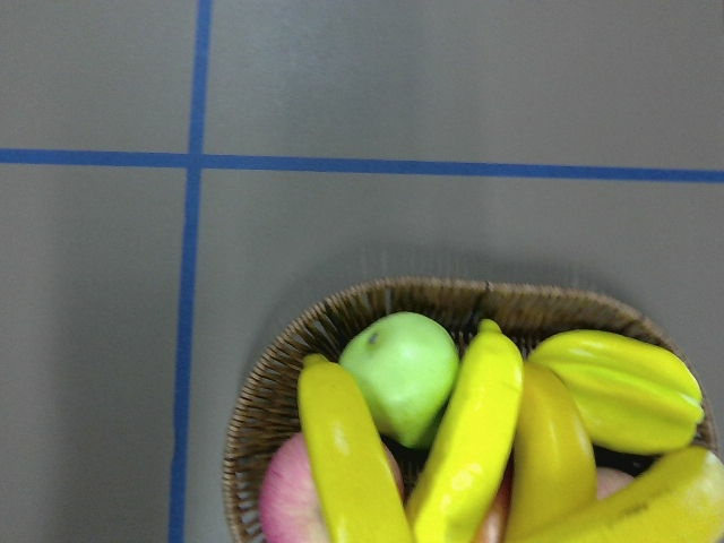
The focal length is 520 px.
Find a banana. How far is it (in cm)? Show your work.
Position in the image: (544, 421)
Edge pixels: (514, 451), (594, 458)
Size in pixels = sqrt((594 - 514)^2 + (458 - 451)^2) = 80 px
Physical size ≈ 3.7 cm
Depth = focal length * physical size / size in pixels = 520 * 3.7 / 80 = 24.1 cm
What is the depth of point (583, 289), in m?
0.363
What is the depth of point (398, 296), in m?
0.292
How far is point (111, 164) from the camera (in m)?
0.352
